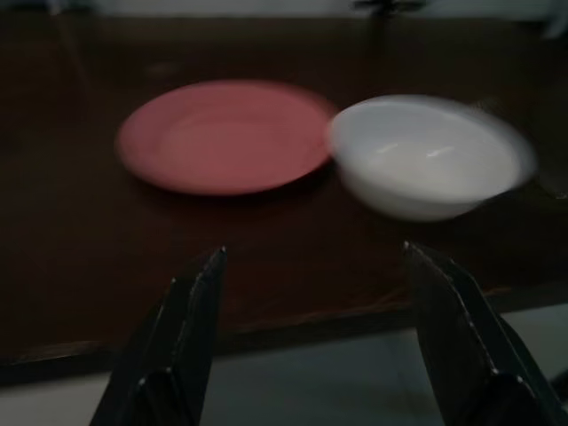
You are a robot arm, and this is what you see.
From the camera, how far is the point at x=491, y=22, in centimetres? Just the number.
83.8

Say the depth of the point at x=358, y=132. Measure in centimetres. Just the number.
30.9

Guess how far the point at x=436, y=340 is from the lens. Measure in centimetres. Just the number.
8.5

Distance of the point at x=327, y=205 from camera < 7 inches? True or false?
False.

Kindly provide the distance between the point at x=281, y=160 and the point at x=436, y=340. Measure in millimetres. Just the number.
259

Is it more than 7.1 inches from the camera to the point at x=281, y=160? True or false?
True.

